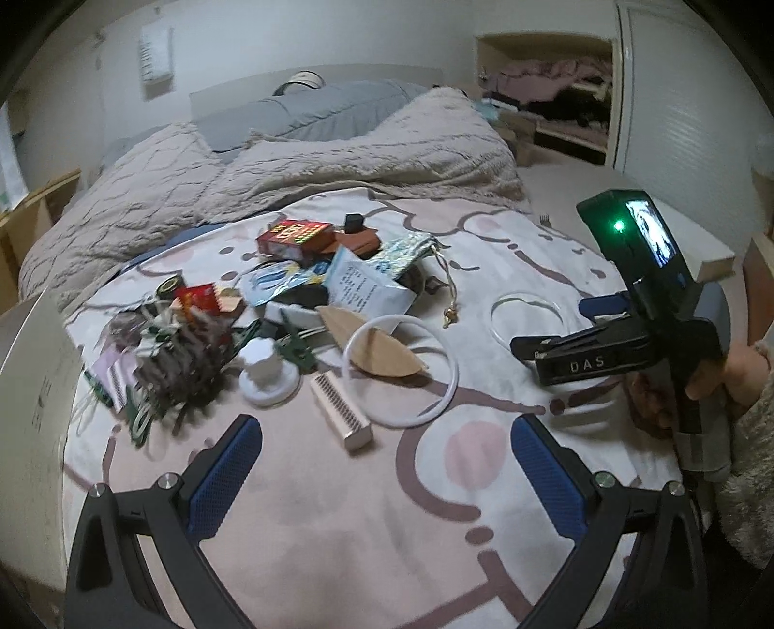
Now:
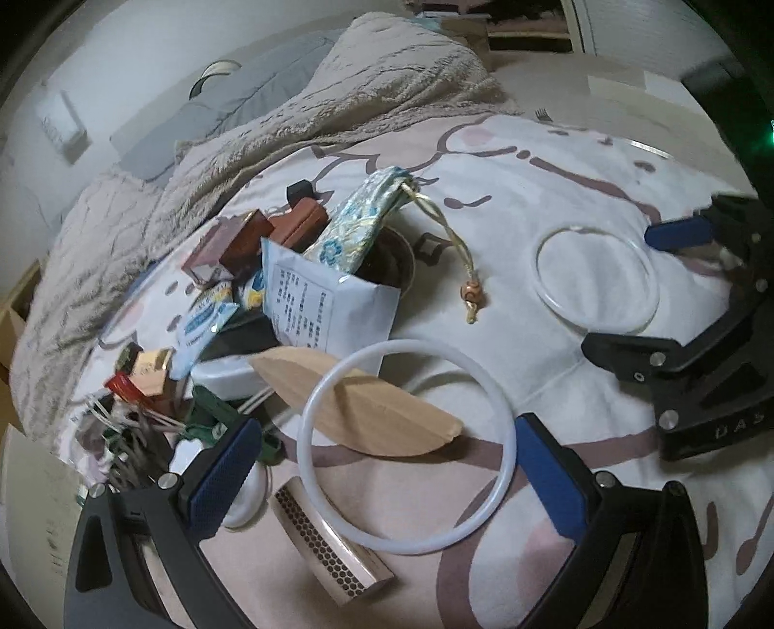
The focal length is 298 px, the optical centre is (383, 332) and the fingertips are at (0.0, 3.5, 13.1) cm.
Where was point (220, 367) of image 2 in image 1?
[293, 307]
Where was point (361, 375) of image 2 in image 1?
[383, 330]
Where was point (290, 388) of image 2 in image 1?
[340, 326]
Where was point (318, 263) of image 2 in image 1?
[375, 270]
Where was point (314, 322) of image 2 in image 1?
[364, 299]
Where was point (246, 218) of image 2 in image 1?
[322, 226]
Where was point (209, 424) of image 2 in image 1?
[276, 336]
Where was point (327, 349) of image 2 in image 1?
[366, 314]
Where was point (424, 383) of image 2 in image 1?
[412, 348]
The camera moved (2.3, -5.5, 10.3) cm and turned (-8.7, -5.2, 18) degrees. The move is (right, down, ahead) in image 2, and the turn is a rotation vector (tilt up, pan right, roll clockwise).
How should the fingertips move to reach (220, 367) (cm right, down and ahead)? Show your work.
In image 1: (293, 307)
Lens distortion: too large to triangulate
Depth ≈ 13.8 cm
Right of the camera ≈ -8.5 cm
Down from the camera ≈ 1.9 cm
Offset = (right, down, depth) - fingertips = (-8.5, 1.9, 13.8) - (0.0, 3.5, 13.1) = (-8.5, -1.6, 0.7) cm
Would closing now pinch that exact spot? no
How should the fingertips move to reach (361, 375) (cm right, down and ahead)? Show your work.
In image 1: (383, 330)
Lens distortion: small
With the camera's turn undone = (383, 330) rotated by (8.7, 5.2, -18) degrees = (402, 281)
Shift in y = 281 - 375 = -94 px
Pixels from centre = 281 - 332 = -51 px
Depth = (focal length · move down - pixels from centre · move ahead) / shift = (298 · (-5.5) - (-51) · 10.3) / (-94) = (-1639 - (-525.3)) / (-94) = -1113.7 / (-94) = 11.8 cm
Right of the camera = (x - centre x) · depth / focal length = (361 - 383) · 11.8 / 298 = -0.9 cm
Down from the camera = (y - centre y) · depth / focal length = (375 - 332) · 11.8 / 298 = 1.7 cm
Offset = (right, down, depth) - fingertips = (-0.9, 1.7, 11.8) - (0.0, 3.5, 13.1) = (-0.9, -1.8, -1.3) cm
Would closing now pinch that exact spot? no
